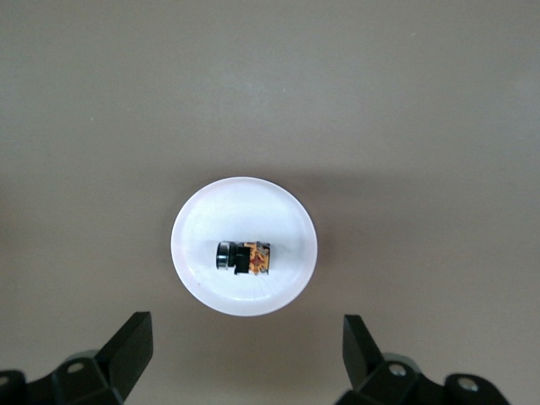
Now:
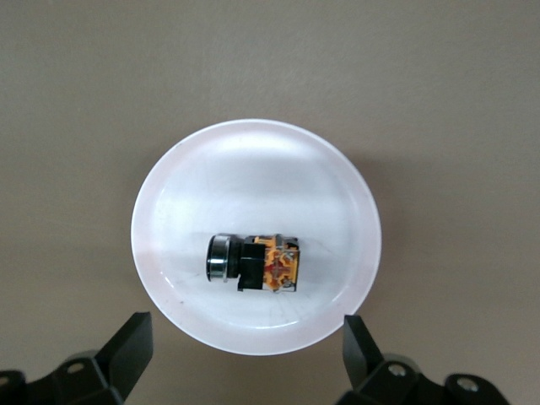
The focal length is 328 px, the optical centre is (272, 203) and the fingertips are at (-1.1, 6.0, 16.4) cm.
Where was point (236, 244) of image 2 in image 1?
[233, 247]
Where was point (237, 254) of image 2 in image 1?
[234, 253]
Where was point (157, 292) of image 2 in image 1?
[185, 277]
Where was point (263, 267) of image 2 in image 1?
[249, 260]
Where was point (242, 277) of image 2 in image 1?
[236, 266]
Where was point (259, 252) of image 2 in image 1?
[246, 251]
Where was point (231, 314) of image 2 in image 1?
[230, 290]
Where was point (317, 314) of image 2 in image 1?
[282, 290]
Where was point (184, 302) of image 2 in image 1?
[200, 283]
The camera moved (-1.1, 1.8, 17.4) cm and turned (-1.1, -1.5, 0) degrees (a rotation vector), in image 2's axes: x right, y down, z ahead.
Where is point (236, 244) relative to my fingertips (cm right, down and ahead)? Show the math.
Same point in image 1: (233, 247)
Lens distortion: small
Without the rotation = (233, 247) rotated by (1.1, 1.5, 0) degrees = (242, 240)
Disparity in x = 242 - 236 = 6 px, too small to triangulate
Depth ≈ 24.0 cm
Right of the camera = (x - centre x) · depth / focal length = (236 - 272) · 24.0 / 328 = -2.6 cm
Down from the camera = (y - centre y) · depth / focal length = (244 - 203) · 24.0 / 328 = 3.0 cm
Offset = (right, down, depth) - fingertips = (-2.6, 3.0, 24.0) - (-1.1, 6.0, 16.4) = (-1.5, -3.0, 7.6) cm
If I closed now, would that point be between the fingertips? no
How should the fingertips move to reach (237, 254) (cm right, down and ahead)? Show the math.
Same point in image 1: (234, 253)
Lens distortion: small
Without the rotation = (234, 253) rotated by (1.1, 1.5, 0) degrees = (243, 246)
Disparity in y = 246 - 254 = -8 px, too small to triangulate
Depth ≈ 23.7 cm
Right of the camera = (x - centre x) · depth / focal length = (237 - 272) · 23.7 / 328 = -2.5 cm
Down from the camera = (y - centre y) · depth / focal length = (254 - 203) · 23.7 / 328 = 3.7 cm
Offset = (right, down, depth) - fingertips = (-2.5, 3.7, 23.7) - (-1.1, 6.0, 16.4) = (-1.4, -2.3, 7.3) cm
If I closed now, would that point be between the fingertips? no
